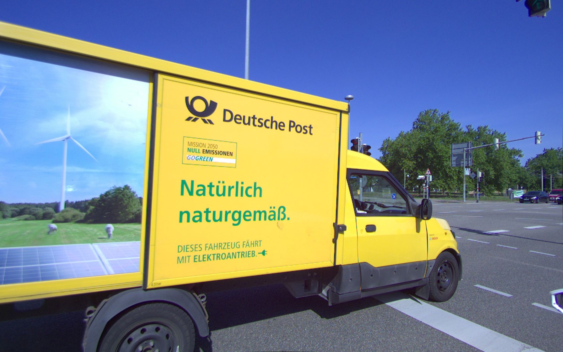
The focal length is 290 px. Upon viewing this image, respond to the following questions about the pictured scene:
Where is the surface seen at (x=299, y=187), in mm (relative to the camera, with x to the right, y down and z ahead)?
(136, 77, 2514)

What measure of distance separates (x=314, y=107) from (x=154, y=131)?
1351 mm

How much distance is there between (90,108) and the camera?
5.79 ft

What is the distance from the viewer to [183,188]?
205cm

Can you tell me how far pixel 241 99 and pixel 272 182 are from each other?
2.23 feet

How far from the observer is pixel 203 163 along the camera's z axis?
7.00 ft

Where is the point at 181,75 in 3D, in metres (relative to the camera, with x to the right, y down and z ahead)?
(-0.71, -0.68, 2.00)

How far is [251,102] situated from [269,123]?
0.70ft

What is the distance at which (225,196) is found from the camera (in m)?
2.20

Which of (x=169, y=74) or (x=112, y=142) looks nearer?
(x=169, y=74)

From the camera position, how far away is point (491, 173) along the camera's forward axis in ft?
183

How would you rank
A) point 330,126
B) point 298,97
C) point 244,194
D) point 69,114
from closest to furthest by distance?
point 69,114 → point 244,194 → point 298,97 → point 330,126

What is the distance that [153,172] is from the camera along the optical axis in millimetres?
1966

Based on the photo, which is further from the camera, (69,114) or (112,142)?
(112,142)

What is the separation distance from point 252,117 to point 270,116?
17cm

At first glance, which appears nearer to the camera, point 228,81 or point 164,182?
point 164,182

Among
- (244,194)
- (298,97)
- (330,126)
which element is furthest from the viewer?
(330,126)

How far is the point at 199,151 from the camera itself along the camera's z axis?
213 centimetres

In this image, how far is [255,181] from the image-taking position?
2330 millimetres

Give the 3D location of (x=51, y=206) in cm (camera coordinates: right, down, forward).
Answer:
(-137, 16, 171)

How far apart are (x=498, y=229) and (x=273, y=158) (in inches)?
405

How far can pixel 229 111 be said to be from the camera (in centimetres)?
220

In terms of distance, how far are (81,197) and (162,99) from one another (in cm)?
77
